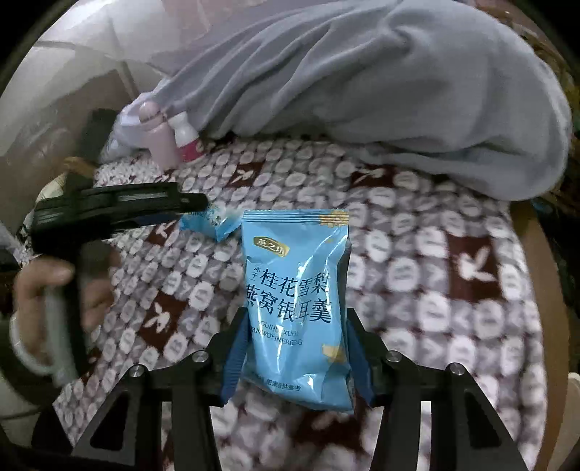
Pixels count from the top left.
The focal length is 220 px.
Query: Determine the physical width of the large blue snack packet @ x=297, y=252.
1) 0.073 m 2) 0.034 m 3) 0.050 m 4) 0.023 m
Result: 3) 0.050 m
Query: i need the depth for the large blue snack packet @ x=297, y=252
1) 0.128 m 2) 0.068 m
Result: 1) 0.128 m
